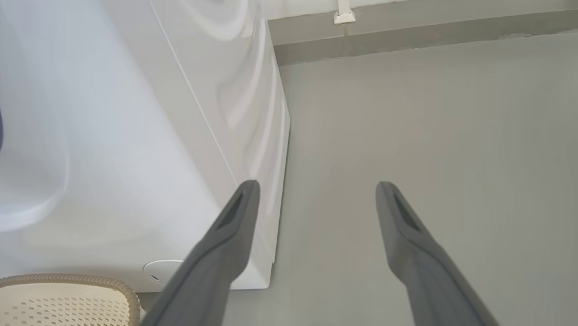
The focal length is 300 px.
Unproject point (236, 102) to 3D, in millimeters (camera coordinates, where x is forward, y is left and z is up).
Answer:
(384, 67, 77)

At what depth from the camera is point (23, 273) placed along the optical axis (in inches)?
17.80

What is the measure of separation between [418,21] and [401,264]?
104.4cm

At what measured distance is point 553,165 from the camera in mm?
513

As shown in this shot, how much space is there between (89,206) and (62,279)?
16.1cm

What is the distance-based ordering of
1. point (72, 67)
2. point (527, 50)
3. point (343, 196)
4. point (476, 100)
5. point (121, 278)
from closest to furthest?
point (72, 67) → point (121, 278) → point (343, 196) → point (476, 100) → point (527, 50)

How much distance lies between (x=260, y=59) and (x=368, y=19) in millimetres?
653

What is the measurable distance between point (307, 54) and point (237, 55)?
0.64 meters

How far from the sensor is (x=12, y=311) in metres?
0.43

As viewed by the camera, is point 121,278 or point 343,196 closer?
point 121,278

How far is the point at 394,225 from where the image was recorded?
0.279 ft

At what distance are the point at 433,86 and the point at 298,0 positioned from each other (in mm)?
626

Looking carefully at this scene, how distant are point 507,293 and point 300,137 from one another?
1.649 ft

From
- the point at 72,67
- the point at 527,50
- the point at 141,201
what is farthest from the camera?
the point at 527,50

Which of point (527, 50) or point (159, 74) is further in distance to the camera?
point (527, 50)

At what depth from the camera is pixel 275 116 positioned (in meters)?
0.60

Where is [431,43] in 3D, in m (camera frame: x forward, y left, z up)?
(0.922, -0.459, 0.385)

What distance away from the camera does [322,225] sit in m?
0.53

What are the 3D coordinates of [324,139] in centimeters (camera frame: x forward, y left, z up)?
(70.1, -8.4, 5.5)

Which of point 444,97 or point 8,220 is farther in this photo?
point 444,97

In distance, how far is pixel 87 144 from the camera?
0.25 m

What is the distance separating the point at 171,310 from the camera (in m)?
0.06

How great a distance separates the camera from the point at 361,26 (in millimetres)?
977
